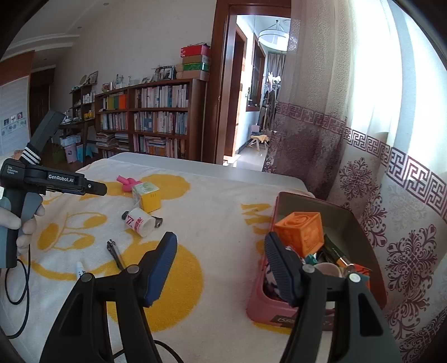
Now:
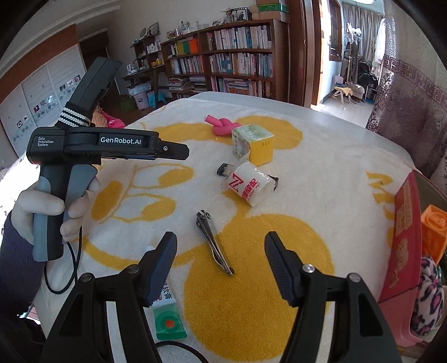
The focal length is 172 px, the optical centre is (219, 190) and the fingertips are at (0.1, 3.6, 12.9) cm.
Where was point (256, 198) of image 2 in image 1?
[145, 231]
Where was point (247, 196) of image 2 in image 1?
[137, 229]
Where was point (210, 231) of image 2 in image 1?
[115, 253]
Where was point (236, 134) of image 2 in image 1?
[134, 190]
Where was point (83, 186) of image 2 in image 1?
[33, 210]
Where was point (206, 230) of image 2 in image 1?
[113, 252]
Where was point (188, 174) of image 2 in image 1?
[103, 219]
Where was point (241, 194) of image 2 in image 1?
[133, 228]
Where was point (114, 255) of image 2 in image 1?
[55, 271]
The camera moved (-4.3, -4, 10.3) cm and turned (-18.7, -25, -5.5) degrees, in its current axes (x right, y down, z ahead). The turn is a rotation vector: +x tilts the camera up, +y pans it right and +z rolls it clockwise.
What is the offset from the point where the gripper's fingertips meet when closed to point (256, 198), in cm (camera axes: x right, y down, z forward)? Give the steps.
Same point in image 1: (145, 231)
Lens distortion: too large to triangulate
Depth ≈ 18.1 cm
Right of the camera = (x − centre x) × depth ÷ focal length = (256 − 219) × 18.1 ÷ 172 = 3.9 cm
Down from the camera = (y − centre y) × depth ÷ focal length = (198 − 190) × 18.1 ÷ 172 = 0.8 cm
Offset = (right, down, depth) − fingertips = (3.9, 0.8, 18.1) − (0.1, 3.6, 12.9) = (3.8, -2.8, 5.2) cm
Would the fingertips close on that exact spot? no
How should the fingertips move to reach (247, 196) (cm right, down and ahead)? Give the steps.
Same point in image 1: (137, 229)
Lens distortion: too large to triangulate
Depth ≈ 17.9 cm
Right of the camera = (x − centre x) × depth ÷ focal length = (247 − 219) × 17.9 ÷ 172 = 2.9 cm
Down from the camera = (y − centre y) × depth ÷ focal length = (196 − 190) × 17.9 ÷ 172 = 0.6 cm
Offset = (right, down, depth) − fingertips = (2.9, 0.6, 17.9) − (0.1, 3.6, 12.9) = (2.8, -3.0, 5.0) cm
Would the fingertips close on that exact spot? no
